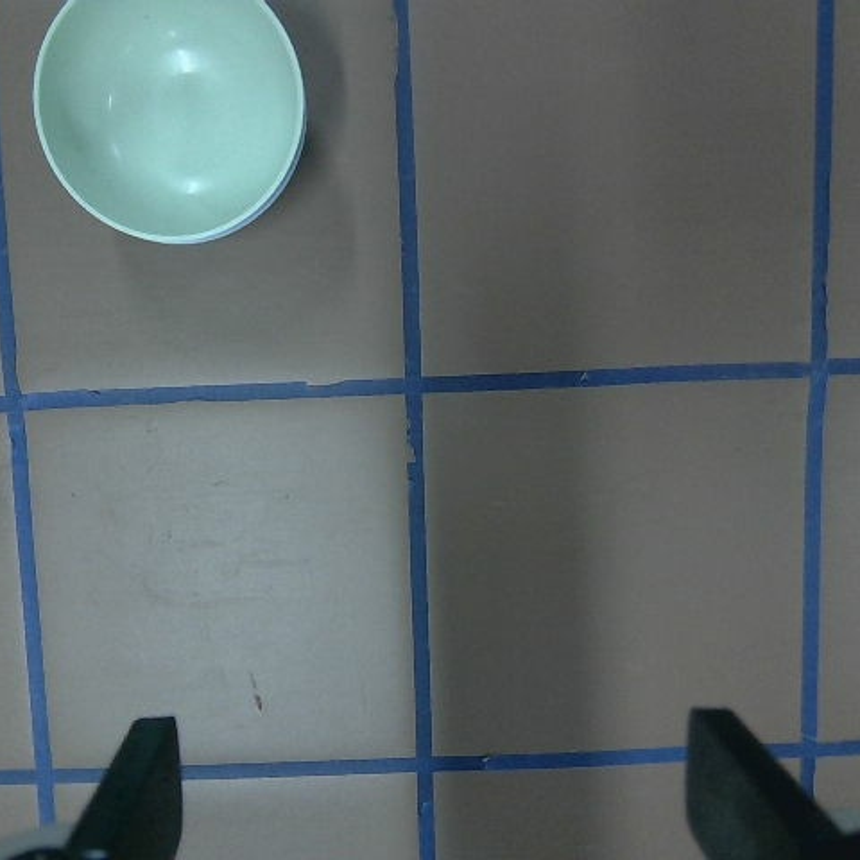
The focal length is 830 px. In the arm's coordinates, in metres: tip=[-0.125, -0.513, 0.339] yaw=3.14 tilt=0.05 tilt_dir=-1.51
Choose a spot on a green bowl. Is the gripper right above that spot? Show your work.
Green bowl: at (169, 103)
Spot straight below the gripper: (390, 492)
Offset right in the image ≈ -0.121 m
Offset up in the image ≈ 0.230 m
Image right, in the arm's axes = (cos(yaw), sin(yaw)) = (cos(3.14), sin(3.14)) = (-1.000, 0.002)
Image up, in the arm's axes = (-sin(yaw), cos(yaw)) = (-0.002, -1.000)
Move = offset right × image right + offset up × image up = -0.121 × (-1.000, 0.002) + 0.230 × (-0.002, -1.000) = (0.121, -0.230) m
New position = tip + move = (-0.125, -0.513) + (0.121, -0.230) = (-0.004, -0.743) m
Length of the move = √(0.121² + (-0.230)²) = 0.260 m
Lined up (within 0.02 m)? 0.260 ≥ 0.02, so no
